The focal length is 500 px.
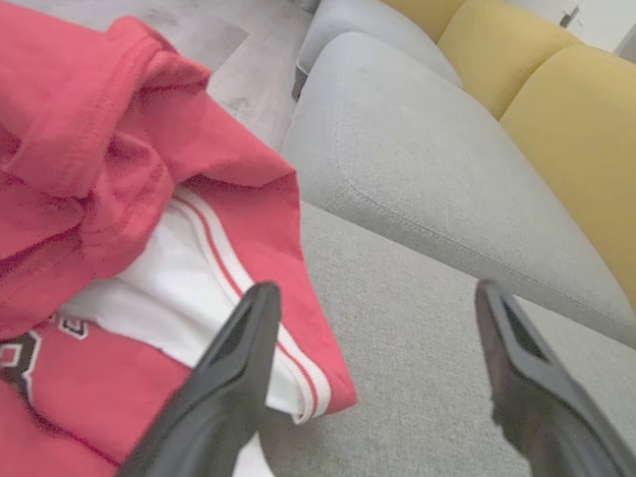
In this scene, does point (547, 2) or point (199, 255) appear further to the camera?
point (547, 2)

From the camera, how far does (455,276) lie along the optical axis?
0.431 meters

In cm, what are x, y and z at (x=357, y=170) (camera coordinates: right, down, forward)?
(5.1, -8.6, 63.2)

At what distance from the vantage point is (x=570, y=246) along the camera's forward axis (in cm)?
75.1

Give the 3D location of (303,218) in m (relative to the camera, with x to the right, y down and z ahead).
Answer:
(-0.010, -0.015, 0.389)

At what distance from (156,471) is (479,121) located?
48.15 inches

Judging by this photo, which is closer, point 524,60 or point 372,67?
point 372,67

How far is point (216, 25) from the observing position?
2.056 m

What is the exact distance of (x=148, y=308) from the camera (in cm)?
18.3

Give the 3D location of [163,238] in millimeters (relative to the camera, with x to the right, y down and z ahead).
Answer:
(-58, 0, 195)

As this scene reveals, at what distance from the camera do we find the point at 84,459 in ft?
0.486

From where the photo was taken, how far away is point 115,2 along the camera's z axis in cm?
173.3

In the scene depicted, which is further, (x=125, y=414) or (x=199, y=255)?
(x=199, y=255)

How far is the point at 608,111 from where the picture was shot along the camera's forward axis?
109.5cm

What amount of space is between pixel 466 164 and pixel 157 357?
690 mm

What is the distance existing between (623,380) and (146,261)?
42.1 cm

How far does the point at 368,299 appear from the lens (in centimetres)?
33.1

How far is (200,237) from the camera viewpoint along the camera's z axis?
211 mm

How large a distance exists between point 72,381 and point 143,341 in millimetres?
27

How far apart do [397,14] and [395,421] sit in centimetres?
239.9

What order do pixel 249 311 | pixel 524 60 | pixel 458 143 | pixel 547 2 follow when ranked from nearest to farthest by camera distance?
pixel 249 311 → pixel 458 143 → pixel 524 60 → pixel 547 2

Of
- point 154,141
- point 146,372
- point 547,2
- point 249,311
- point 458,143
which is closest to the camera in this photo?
point 249,311

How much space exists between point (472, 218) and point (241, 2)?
2370 mm
